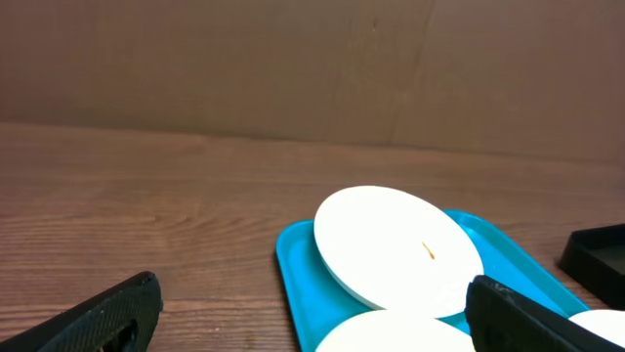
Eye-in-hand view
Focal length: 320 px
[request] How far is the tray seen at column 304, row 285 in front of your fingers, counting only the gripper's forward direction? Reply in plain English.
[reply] The approach depth from the fingertips to the tray seen at column 304, row 285 is about 0.164 m.
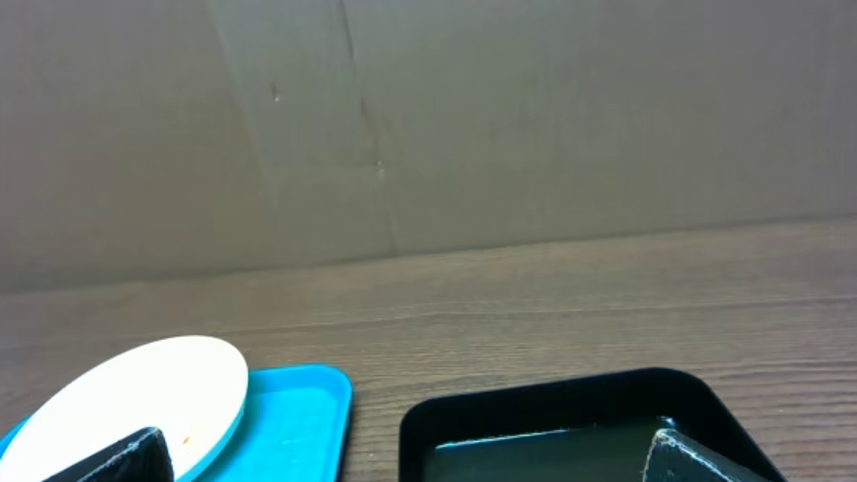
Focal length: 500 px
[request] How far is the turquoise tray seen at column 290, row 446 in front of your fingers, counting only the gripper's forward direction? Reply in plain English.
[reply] The approach depth from the fingertips to the turquoise tray seen at column 290, row 446 is about 0.209 m.
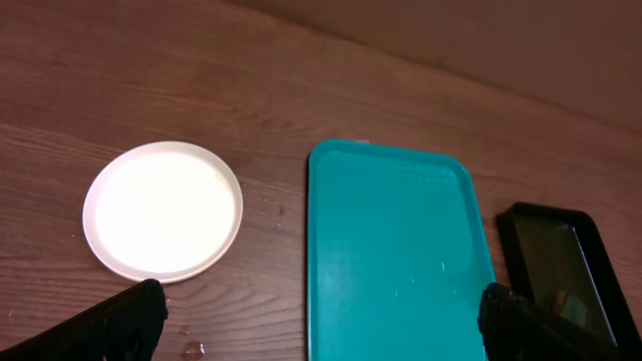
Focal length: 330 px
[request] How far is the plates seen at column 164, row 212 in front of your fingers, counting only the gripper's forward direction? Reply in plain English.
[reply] The approach depth from the fingertips to the plates seen at column 164, row 212 is about 0.289 m.
